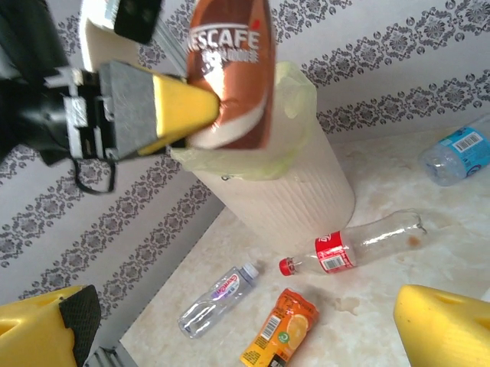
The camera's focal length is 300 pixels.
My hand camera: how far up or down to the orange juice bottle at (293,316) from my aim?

down: 0.283 metres

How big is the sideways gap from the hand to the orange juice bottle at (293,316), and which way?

right: 0.070 metres

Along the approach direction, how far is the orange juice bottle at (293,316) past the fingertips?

0.237 metres

